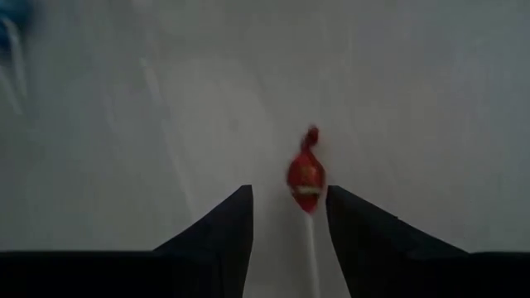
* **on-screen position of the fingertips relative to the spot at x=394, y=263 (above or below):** Above
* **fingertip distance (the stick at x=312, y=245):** 0.044 m
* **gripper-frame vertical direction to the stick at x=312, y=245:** Down
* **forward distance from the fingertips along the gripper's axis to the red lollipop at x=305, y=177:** 0.030 m
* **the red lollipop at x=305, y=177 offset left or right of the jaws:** Right: 0.009 m
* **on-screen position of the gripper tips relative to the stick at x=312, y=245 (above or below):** Above
